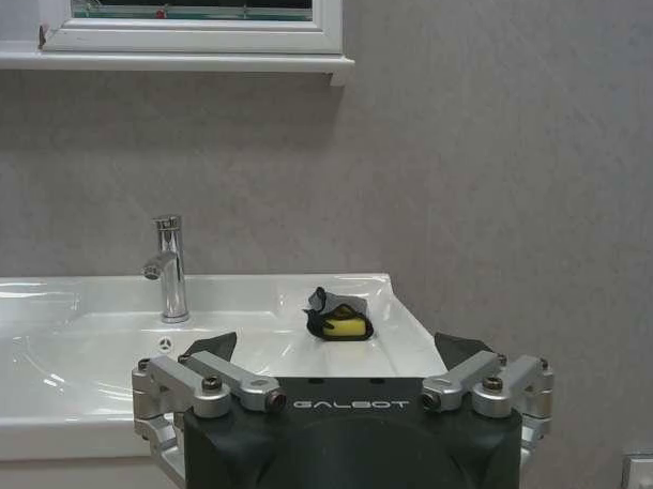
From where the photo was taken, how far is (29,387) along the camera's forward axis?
63.2 centimetres

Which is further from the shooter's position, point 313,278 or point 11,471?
point 313,278

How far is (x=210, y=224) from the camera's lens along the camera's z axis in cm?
81.0

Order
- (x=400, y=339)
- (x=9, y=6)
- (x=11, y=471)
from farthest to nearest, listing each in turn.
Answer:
(x=9, y=6)
(x=400, y=339)
(x=11, y=471)

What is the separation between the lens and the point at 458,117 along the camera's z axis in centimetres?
82.4

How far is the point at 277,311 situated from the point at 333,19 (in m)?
0.515

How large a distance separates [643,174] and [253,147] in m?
0.791

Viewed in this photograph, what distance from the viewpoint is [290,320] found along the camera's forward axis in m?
0.756

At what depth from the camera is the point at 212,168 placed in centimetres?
79.8

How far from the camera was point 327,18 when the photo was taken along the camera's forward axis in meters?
0.677

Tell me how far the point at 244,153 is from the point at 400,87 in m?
0.326

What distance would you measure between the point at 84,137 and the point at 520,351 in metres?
0.963

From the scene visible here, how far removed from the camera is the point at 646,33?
832 mm

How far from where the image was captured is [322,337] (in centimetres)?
65.9

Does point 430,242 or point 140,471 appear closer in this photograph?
point 140,471

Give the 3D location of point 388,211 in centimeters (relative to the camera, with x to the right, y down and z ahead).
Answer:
(12.1, -6.6, 83.5)

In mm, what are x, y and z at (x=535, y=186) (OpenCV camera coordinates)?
(421, -116, 851)

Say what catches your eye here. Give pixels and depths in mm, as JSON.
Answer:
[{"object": "towel", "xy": [337, 317], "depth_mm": 656}]
